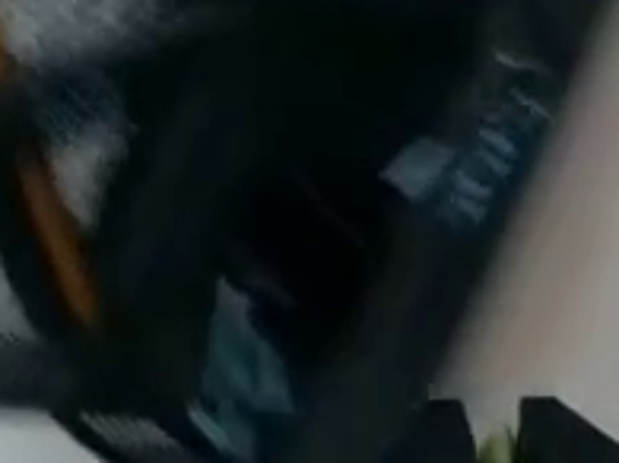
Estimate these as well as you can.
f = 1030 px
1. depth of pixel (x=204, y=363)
Roughly 21.1 cm from the viewpoint.
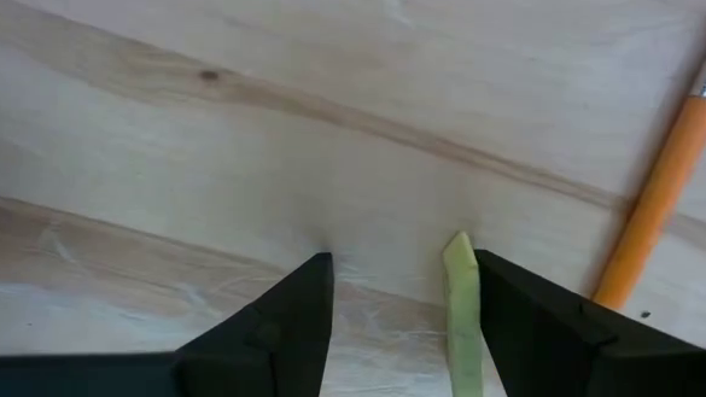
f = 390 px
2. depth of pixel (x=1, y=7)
Roughly 8.7 cm from the viewpoint.
